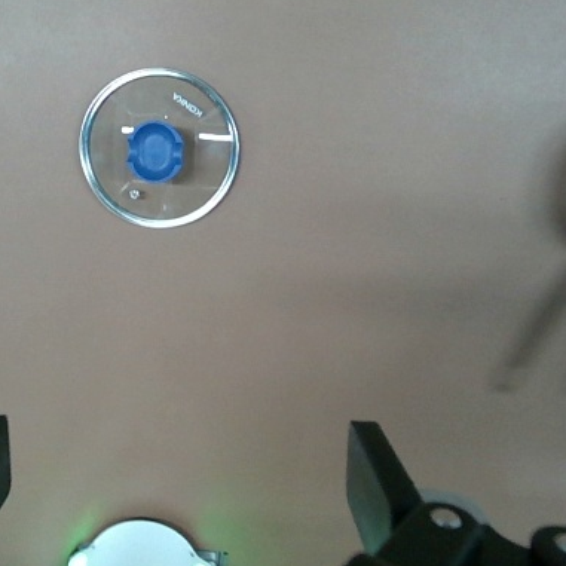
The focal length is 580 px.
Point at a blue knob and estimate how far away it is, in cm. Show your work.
Location: (156, 147)
Endpoints: (155, 121), (155, 181)
Apparent span = 181 - 121 = 60 px
True span ≈ 6.0 cm
Depth = focal length * true span / apparent span = 580 * 6.0 / 60 = 58.0 cm
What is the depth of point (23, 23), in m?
0.604
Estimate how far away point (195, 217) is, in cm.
64.3
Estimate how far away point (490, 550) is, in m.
0.101
